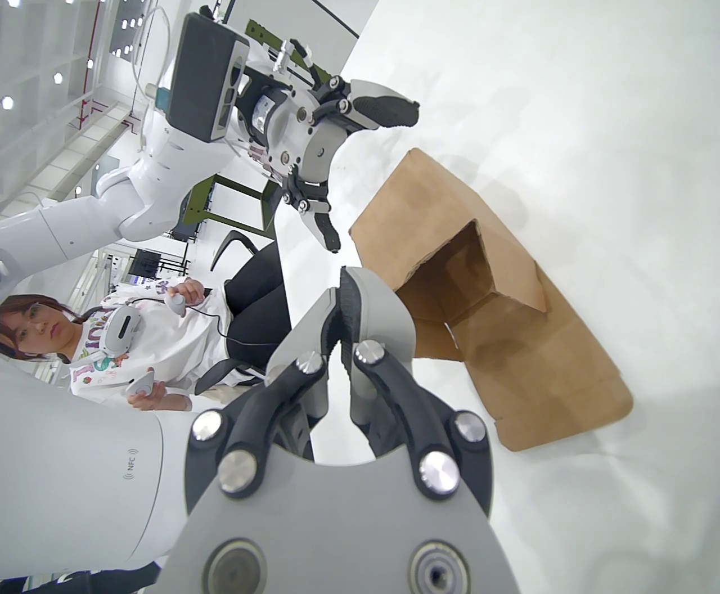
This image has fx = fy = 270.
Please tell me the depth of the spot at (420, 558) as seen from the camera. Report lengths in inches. 1.8 inches.
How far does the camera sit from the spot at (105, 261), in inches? 165.6 inches.
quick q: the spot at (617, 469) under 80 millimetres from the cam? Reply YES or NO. NO.
